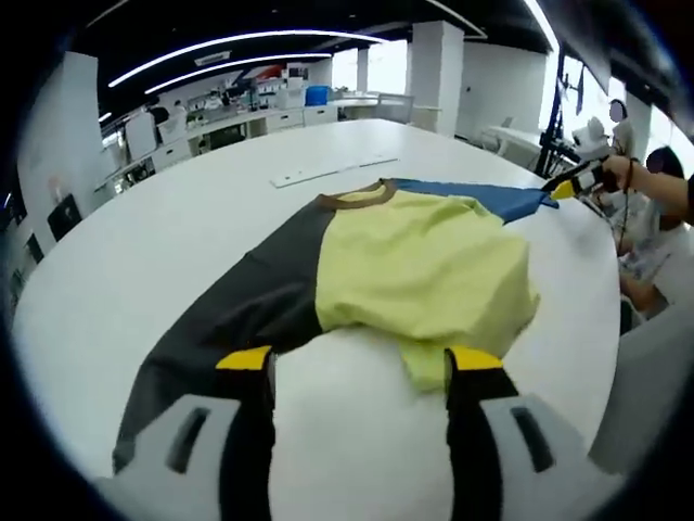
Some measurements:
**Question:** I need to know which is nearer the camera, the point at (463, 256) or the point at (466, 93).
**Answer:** Closer: the point at (463, 256)

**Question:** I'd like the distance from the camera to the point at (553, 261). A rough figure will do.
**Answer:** I'd estimate 25 centimeters.

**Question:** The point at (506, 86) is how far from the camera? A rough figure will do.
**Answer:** About 292 centimeters.

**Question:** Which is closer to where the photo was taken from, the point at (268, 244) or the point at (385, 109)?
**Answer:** That would be the point at (268, 244).

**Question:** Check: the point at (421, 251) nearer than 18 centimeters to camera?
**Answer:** no

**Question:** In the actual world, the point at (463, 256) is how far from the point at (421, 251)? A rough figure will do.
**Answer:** That's roughly 6 centimeters.

